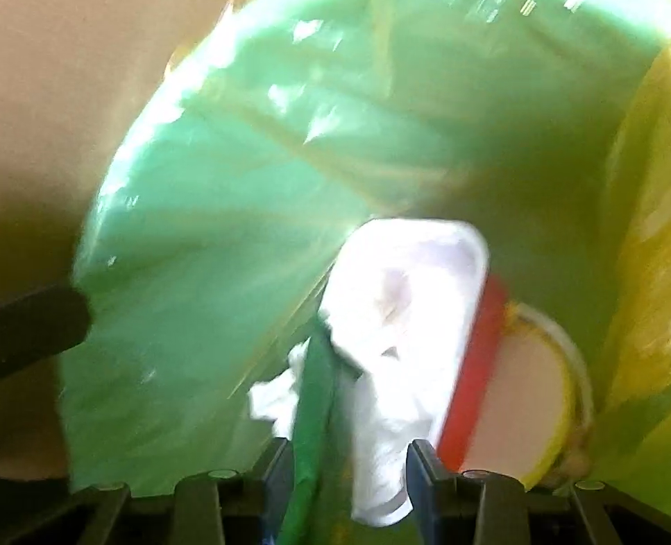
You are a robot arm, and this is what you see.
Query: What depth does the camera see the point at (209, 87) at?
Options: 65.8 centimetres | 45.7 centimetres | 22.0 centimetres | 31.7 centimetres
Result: 22.0 centimetres
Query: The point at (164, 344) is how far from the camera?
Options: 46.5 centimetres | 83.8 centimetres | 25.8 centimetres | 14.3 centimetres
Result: 25.8 centimetres
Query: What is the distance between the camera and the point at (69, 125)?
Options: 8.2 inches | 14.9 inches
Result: 8.2 inches
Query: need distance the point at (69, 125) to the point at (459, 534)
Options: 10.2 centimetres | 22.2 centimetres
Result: 22.2 centimetres
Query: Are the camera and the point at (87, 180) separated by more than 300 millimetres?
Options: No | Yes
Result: No
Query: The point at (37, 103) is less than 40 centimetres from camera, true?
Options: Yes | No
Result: Yes
